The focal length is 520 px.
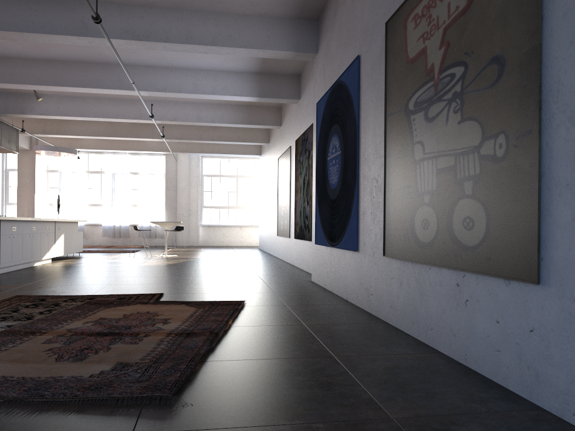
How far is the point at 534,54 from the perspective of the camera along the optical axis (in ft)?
8.17

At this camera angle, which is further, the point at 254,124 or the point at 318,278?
the point at 254,124

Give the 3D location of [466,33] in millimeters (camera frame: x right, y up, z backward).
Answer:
(1103, 1124, -3189)

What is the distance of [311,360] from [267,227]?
13.4 meters

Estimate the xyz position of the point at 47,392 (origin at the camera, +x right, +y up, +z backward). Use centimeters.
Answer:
(-117, -86, -258)

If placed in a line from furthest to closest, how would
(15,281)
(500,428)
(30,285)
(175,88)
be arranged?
(175,88) > (15,281) > (30,285) > (500,428)

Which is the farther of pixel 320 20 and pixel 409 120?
pixel 320 20

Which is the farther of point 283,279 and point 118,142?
point 118,142

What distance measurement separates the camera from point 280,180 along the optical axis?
1361 cm

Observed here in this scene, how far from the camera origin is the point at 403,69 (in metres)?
4.25

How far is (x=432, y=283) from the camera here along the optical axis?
365 centimetres

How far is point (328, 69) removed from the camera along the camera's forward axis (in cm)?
710

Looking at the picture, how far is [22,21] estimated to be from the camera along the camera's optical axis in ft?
24.0

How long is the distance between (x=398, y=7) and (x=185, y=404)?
11.6 ft

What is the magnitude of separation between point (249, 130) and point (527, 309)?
14470 millimetres

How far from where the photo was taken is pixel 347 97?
6033 mm

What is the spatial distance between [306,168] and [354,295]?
15.1 feet

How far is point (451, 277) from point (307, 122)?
6.97 metres

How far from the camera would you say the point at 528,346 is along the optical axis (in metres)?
2.51

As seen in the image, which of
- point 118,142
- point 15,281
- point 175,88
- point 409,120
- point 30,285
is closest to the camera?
point 409,120

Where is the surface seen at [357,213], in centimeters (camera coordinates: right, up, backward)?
(75, 2, -554)

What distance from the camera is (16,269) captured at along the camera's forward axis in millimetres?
9682

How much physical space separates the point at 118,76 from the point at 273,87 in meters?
3.02
